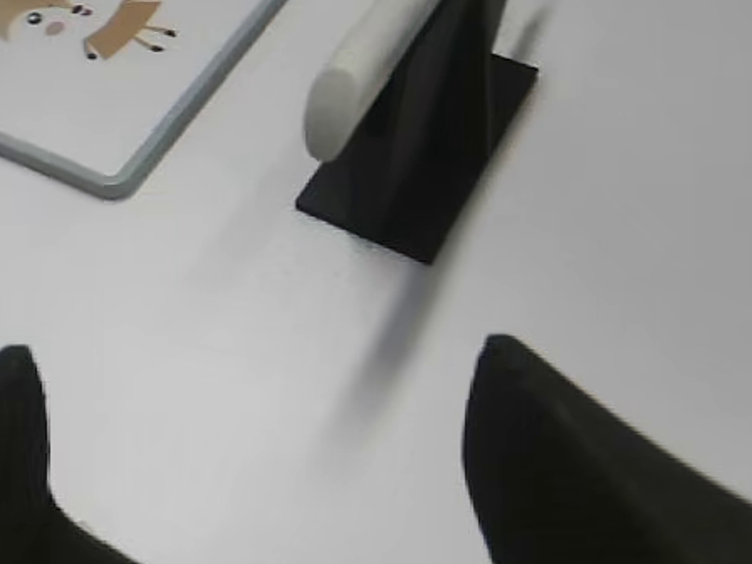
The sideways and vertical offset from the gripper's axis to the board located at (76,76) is 10.8 centimeters to the left and 5.0 centimeters down.
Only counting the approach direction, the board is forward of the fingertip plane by 41.5 centimeters.
